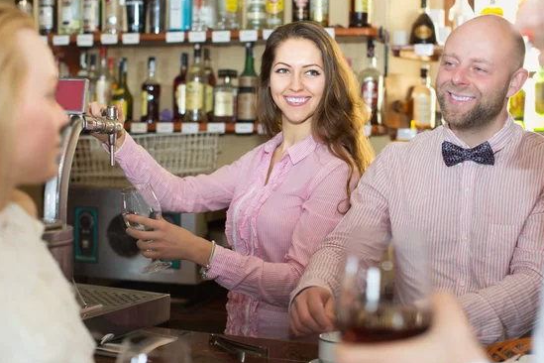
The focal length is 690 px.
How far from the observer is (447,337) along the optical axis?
1.96 ft

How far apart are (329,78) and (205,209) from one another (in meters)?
0.59

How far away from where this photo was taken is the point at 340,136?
208 centimetres

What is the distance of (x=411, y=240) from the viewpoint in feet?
2.11

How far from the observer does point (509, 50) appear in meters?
1.88

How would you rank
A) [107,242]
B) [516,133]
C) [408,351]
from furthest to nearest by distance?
[107,242] → [516,133] → [408,351]

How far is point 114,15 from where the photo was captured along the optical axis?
3.58m

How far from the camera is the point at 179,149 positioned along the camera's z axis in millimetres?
3291

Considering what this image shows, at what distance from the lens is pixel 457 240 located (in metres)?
1.81

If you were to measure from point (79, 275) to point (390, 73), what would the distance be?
5.87 ft

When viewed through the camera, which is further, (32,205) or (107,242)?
(107,242)

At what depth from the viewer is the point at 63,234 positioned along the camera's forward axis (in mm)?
1133

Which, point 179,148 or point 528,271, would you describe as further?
point 179,148

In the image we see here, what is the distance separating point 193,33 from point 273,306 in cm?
170

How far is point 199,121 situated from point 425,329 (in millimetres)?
2896

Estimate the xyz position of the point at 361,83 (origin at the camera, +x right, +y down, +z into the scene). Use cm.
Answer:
(41, -45, 320)

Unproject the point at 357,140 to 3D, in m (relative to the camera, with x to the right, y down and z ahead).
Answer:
(0.26, -0.12, 2.10)

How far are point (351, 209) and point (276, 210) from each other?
0.70ft

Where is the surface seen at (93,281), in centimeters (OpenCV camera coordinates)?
(-88, 49, 344)

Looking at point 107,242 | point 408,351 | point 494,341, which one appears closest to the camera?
point 408,351

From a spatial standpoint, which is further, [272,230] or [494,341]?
[272,230]

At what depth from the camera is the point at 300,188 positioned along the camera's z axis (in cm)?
199

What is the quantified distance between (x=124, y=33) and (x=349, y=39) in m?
1.11
